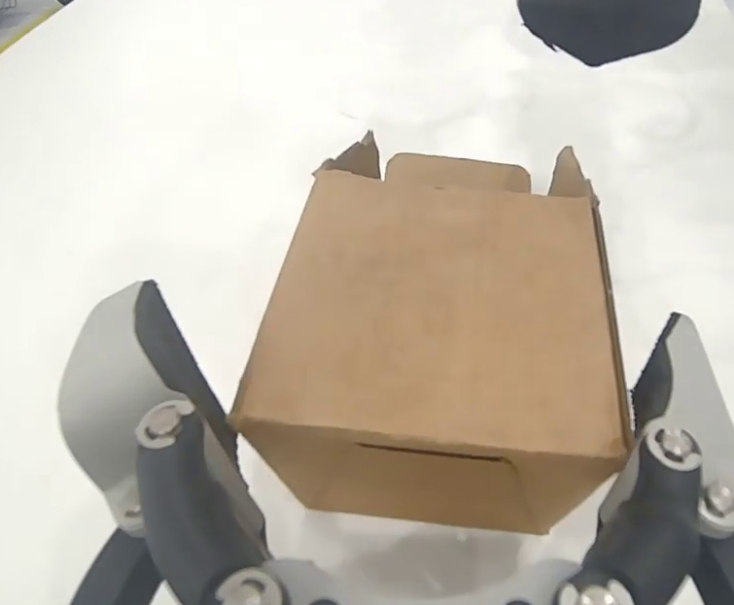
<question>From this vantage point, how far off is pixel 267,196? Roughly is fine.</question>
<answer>26 centimeters.</answer>
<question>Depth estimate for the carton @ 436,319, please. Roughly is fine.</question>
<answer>10 centimeters.</answer>
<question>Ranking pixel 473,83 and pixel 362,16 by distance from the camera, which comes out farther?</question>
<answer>Pixel 362,16.</answer>
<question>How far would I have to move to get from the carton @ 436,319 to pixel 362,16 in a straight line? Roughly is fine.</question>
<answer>37 centimeters.</answer>
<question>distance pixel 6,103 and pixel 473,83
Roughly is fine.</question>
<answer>32 centimeters.</answer>
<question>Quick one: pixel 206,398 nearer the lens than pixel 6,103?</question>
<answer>Yes.</answer>
